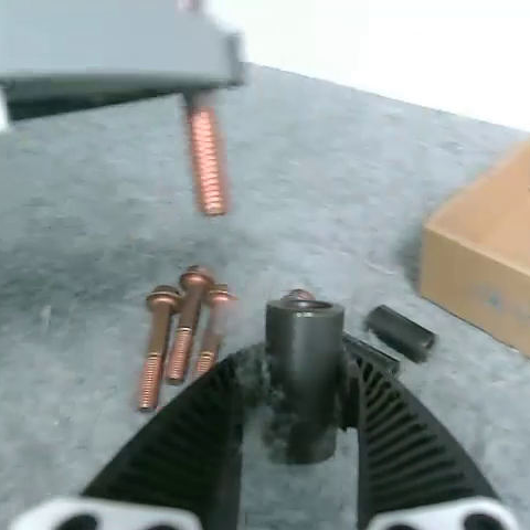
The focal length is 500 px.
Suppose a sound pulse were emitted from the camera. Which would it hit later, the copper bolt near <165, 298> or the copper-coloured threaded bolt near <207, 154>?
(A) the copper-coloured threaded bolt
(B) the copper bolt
(B)

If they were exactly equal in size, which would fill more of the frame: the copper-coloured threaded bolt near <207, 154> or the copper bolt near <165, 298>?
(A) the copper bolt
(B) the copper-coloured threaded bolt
(B)

